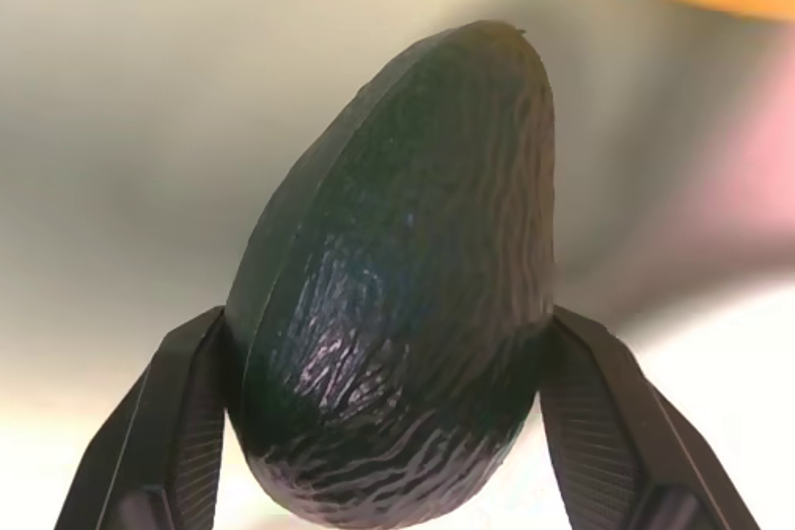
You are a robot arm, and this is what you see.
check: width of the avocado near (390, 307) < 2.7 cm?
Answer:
no
